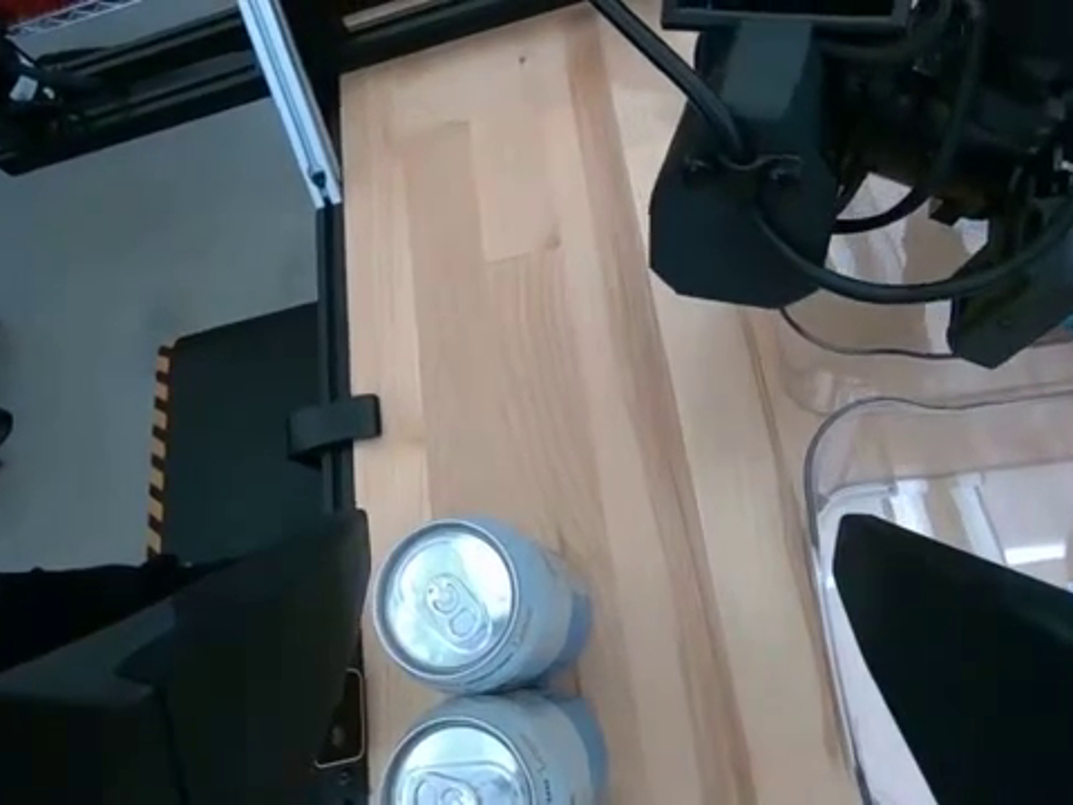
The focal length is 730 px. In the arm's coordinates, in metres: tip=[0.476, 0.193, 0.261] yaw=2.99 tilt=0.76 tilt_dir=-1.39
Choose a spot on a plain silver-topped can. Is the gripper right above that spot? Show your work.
Plain silver-topped can: at (483, 604)
Going straight down, the gripper lands at: (719, 628)
Error right in the picture: about -0.072 m
Error up in the picture: about 0.002 m
Picture right, in the arm's axes = (cos(yaw), sin(yaw)) = (cos(2.99), sin(2.99)) = (-0.989, 0.151)
Picture up, in the arm's axes = (-sin(yaw), cos(yaw)) = (-0.151, -0.989)
Move = error right * picture right + error up * picture up = -0.072 * (-0.989, 0.151) + 0.002 * (-0.151, -0.989) = (0.071, -0.013) m
New position = tip + move = (0.476, 0.193) + (0.071, -0.013) = (0.547, 0.180) m
Distance to move = sqrt(0.071^2 + (-0.013)^2) = 0.072 m
Lined up (within 0.02 m)? 0.072 >= 0.02, so no
